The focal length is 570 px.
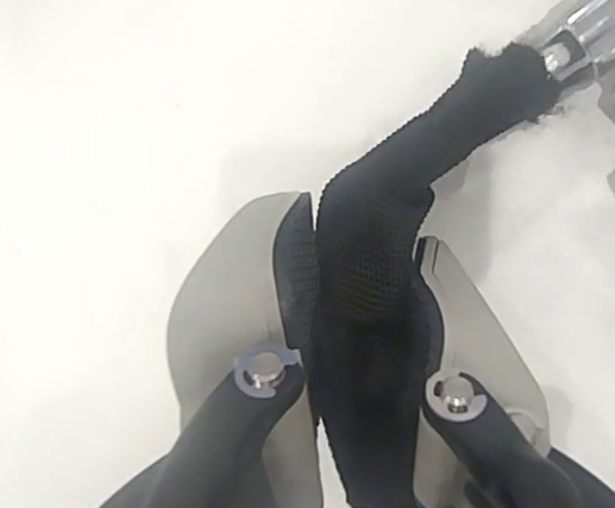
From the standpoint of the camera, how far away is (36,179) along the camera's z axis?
0.565ft

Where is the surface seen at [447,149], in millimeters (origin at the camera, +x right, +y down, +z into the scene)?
(28, -21, 110)

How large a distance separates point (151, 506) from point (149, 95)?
115 millimetres

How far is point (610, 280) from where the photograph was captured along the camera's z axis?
5.00 inches

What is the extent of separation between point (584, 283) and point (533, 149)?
0.034m

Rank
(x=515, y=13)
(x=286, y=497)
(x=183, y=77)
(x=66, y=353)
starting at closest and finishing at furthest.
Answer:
(x=286, y=497)
(x=515, y=13)
(x=183, y=77)
(x=66, y=353)

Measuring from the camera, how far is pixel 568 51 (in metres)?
0.112

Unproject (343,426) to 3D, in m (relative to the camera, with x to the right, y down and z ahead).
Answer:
(0.007, 0.036, 0.117)

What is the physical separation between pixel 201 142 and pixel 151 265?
0.037 m

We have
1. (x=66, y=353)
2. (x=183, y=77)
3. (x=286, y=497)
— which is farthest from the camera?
(x=66, y=353)

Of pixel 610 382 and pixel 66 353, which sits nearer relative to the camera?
pixel 610 382

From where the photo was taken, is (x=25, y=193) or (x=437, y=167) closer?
(x=437, y=167)

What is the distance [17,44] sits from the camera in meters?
0.169

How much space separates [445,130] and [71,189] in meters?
0.111

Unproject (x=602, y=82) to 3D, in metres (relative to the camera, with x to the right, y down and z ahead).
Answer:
(0.066, -0.039, 0.121)

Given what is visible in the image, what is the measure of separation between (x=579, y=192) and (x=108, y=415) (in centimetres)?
14.5

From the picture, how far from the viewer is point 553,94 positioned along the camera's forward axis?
0.376 feet

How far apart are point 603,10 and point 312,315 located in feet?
0.282

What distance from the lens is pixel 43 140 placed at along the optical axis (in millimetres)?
170

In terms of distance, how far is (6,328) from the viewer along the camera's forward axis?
181 millimetres

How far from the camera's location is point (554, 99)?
11.6 cm

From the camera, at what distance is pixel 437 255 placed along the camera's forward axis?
11.9cm

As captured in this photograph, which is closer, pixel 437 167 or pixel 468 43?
pixel 437 167
